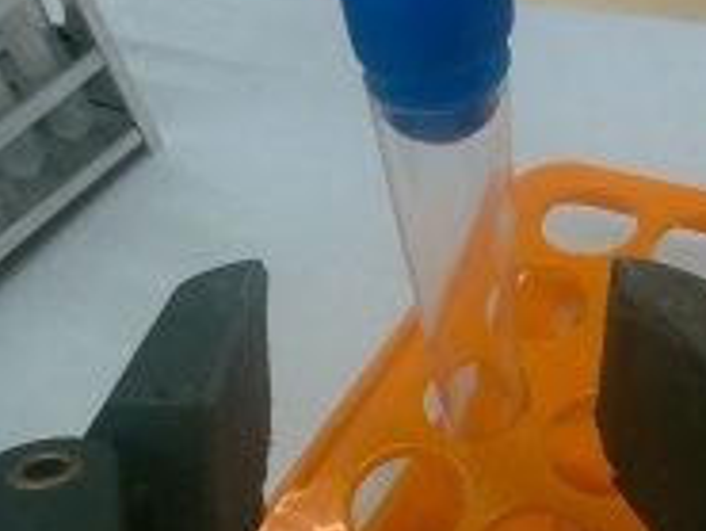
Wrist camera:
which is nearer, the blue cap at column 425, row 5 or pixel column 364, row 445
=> The blue cap at column 425, row 5.
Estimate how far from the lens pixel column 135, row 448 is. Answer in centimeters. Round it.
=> 7 centimeters.
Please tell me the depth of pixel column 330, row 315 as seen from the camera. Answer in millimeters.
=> 225 millimeters.
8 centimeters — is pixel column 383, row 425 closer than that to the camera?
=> No.
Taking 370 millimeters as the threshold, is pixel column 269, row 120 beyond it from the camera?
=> No.
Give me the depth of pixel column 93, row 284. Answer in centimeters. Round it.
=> 25 centimeters.
